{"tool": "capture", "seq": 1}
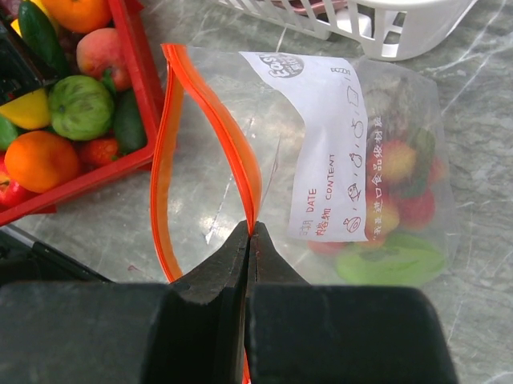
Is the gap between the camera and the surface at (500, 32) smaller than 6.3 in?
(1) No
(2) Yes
(1)
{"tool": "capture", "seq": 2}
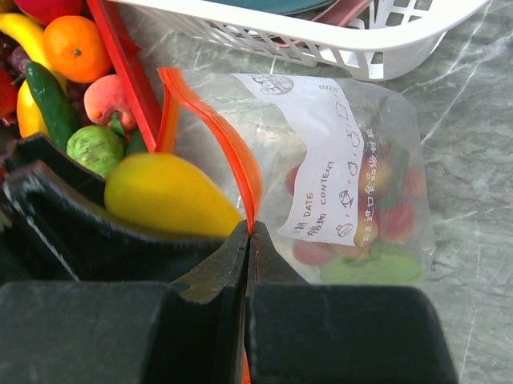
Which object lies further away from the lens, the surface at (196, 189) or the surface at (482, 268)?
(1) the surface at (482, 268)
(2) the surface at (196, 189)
(1)
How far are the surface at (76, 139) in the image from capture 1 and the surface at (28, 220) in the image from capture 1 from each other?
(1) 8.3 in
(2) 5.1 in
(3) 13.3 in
(1)
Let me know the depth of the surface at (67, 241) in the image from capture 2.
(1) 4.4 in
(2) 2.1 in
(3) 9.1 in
(1)
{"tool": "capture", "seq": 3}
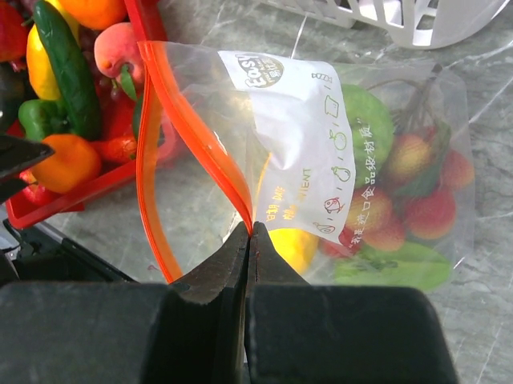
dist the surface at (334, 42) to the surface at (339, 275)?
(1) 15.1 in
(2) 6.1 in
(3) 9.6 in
(3)
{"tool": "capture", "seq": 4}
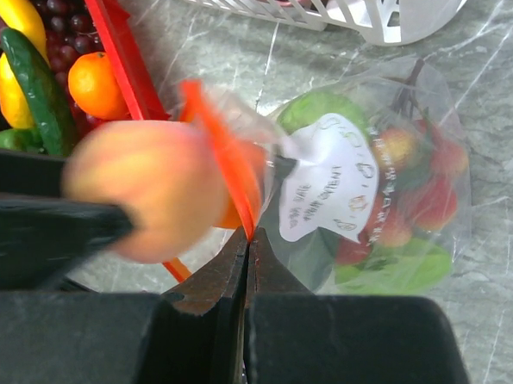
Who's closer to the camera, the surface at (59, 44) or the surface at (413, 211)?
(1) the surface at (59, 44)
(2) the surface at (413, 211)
(2)
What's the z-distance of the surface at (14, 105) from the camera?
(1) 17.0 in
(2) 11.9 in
(1)
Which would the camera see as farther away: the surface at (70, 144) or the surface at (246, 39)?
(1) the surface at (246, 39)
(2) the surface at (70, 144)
(2)
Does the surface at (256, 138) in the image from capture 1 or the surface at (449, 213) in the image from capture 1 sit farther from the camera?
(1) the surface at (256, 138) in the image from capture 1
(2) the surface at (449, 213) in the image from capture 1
(1)
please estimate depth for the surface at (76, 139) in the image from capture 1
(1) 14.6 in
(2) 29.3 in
(1)
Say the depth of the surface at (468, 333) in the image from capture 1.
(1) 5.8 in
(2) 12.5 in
(2)
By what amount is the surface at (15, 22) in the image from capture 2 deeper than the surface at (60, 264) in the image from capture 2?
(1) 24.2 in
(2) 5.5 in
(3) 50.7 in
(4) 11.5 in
(4)
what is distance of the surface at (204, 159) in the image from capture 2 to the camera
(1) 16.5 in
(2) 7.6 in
(1)
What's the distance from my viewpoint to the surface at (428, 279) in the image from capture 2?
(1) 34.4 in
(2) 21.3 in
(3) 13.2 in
(3)
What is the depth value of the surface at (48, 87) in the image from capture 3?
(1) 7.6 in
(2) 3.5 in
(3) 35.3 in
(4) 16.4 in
(4)
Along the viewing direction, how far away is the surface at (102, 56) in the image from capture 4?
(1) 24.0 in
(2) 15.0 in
(2)
